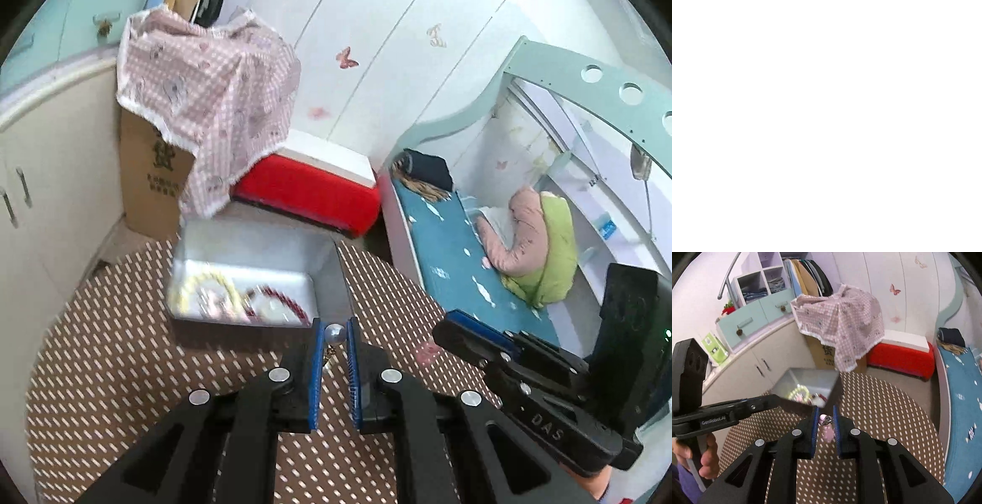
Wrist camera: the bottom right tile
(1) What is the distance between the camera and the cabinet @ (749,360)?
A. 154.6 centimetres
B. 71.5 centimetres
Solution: B. 71.5 centimetres
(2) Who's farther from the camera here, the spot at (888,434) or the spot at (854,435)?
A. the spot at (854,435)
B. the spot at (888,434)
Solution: B. the spot at (888,434)
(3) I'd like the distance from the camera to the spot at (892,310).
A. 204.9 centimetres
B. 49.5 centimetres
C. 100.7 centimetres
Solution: C. 100.7 centimetres
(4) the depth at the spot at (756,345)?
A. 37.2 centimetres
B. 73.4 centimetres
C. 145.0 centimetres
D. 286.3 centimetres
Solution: B. 73.4 centimetres
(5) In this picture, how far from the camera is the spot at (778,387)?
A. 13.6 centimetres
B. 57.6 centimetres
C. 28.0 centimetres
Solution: C. 28.0 centimetres
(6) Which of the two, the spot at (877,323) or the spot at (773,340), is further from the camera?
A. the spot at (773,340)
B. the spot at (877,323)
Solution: B. the spot at (877,323)
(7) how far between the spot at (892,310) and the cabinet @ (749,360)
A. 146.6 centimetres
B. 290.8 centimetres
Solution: A. 146.6 centimetres
